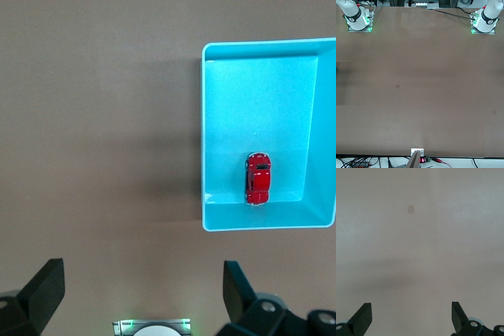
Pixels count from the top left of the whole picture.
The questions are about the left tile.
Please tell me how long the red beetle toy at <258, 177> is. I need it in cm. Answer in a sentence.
In the real world, the longest dimension of the red beetle toy at <258, 177> is about 10.7 centimeters.
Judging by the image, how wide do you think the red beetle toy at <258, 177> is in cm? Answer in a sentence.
The real width of the red beetle toy at <258, 177> is roughly 4.7 centimeters.
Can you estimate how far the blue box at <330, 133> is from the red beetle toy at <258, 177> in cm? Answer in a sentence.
Measured point to point, the red beetle toy at <258, 177> and the blue box at <330, 133> are 14.7 centimeters apart.
